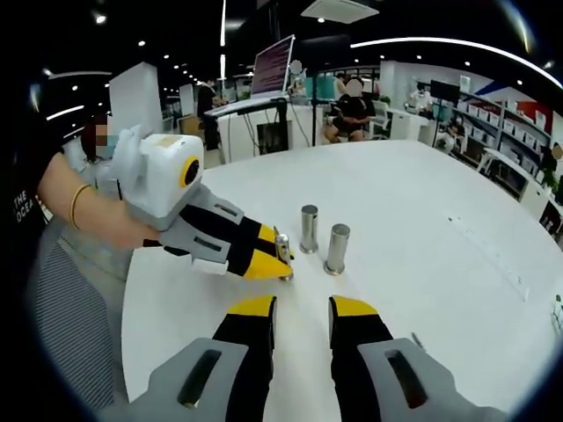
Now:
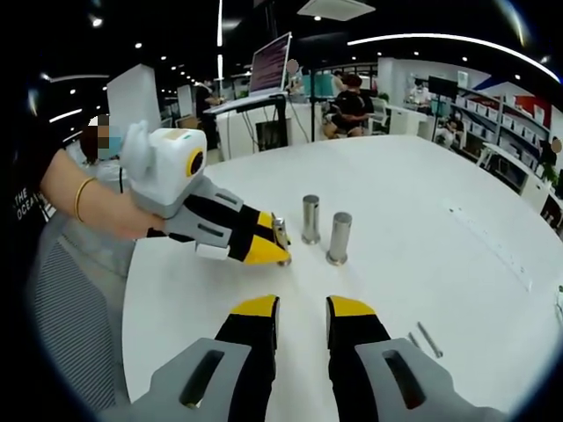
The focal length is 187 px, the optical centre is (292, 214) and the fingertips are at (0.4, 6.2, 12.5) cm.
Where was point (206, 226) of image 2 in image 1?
[203, 239]
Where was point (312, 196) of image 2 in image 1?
[311, 206]
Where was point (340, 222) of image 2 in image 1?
[338, 234]
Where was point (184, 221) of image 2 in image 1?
[179, 234]
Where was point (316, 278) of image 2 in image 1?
[314, 286]
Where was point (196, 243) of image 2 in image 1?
[192, 258]
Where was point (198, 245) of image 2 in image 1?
[194, 260]
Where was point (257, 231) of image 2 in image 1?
[258, 245]
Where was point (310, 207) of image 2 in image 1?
[308, 218]
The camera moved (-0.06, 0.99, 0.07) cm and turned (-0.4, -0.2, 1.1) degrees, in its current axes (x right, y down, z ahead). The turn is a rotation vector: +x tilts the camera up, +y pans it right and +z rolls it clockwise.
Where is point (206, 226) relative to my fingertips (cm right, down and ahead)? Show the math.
Same point in image 1: (203, 239)
Lens distortion: too large to triangulate
Depth by eye: about 16.0 cm
Right of the camera: about -8.1 cm
Down from the camera: about 1.1 cm
From the fingertips = (right, down, depth) - fingertips = (-8.1, 1.1, 16.0) - (0.4, 6.2, 12.5) = (-8.5, -5.1, 3.5) cm
Would closing now pinch that exact spot? no
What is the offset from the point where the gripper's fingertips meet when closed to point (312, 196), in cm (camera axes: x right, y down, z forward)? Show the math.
Same point in image 1: (311, 206)
Lens distortion: small
Corrected for the turn = (311, 206) rotated by (0.4, 0.2, -1.1) degrees = (311, 204)
Disparity in y = 204 - 196 = 8 px, too small to triangulate
Depth by eye: about 21.5 cm
Right of the camera = (x - centre x) * depth / focal length = (312 - 292) * 21.5 / 187 = 2.3 cm
Down from the camera = (y - centre y) * depth / focal length = (196 - 214) * 21.5 / 187 = -2.1 cm
From the fingertips = (right, down, depth) - fingertips = (2.3, -2.1, 21.5) - (0.4, 6.2, 12.5) = (1.9, -8.3, 9.0) cm
Would closing now pinch that exact spot? no
